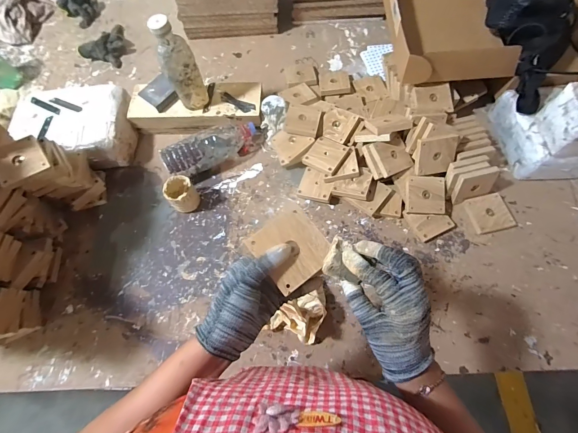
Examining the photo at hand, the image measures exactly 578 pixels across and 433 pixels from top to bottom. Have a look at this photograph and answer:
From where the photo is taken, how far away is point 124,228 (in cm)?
73.0

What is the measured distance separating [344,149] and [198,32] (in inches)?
24.07

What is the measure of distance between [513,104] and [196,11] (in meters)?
0.858

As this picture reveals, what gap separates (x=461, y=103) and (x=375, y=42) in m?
0.326

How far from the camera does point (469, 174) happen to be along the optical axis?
0.654m

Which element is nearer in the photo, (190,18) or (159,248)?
(159,248)

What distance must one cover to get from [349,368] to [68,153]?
722 millimetres

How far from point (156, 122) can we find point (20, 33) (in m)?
0.608

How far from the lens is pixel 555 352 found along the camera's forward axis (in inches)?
22.95

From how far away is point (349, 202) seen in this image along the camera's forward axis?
71.0 cm

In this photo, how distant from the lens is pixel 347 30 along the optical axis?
936 mm

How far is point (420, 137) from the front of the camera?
26.54 inches

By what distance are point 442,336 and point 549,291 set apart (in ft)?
0.836

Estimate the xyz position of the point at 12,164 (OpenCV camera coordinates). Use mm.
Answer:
(-496, -94, 547)

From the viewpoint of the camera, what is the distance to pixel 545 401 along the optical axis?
1281 millimetres

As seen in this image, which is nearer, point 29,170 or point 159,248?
point 29,170

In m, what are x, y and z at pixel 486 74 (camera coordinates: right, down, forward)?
(0.450, -0.324, 0.693)

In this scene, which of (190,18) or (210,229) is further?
(190,18)

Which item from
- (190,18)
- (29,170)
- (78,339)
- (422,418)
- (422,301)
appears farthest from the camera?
(190,18)

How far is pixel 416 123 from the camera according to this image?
679mm

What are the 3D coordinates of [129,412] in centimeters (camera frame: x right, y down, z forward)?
(-16.9, 20.8, 32.2)

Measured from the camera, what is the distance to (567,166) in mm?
671

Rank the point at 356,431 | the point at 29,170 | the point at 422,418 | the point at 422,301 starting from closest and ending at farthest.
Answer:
the point at 356,431
the point at 422,418
the point at 422,301
the point at 29,170
